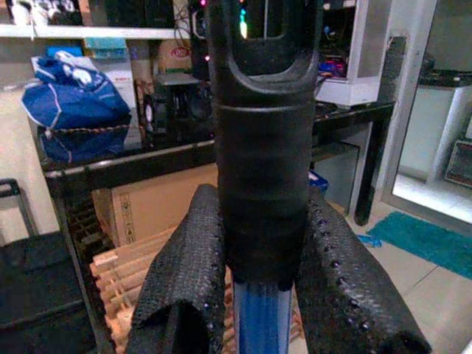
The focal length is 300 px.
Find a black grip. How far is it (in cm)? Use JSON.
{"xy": [262, 112], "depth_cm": 6.4}
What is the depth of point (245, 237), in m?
0.077
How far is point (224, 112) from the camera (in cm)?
6.9
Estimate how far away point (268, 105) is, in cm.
6.4
